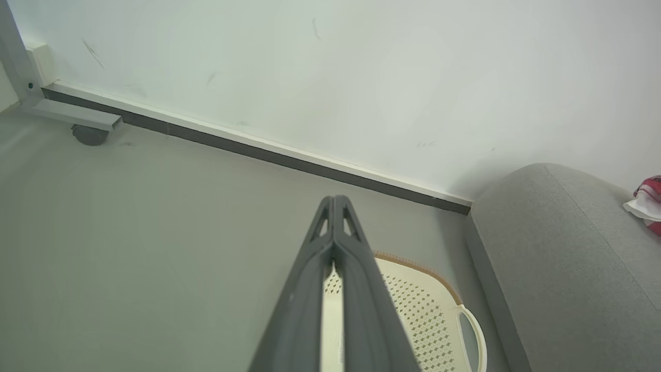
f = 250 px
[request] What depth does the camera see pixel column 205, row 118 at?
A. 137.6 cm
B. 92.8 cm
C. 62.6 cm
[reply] C
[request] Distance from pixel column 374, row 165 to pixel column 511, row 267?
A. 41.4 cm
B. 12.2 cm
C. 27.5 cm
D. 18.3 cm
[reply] A
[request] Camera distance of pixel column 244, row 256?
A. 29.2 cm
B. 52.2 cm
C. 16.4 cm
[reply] B
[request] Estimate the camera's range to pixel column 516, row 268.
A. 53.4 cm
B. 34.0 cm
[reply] A
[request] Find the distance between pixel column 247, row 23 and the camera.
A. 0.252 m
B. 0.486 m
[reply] B
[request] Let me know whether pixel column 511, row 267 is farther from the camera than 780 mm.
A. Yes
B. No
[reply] B
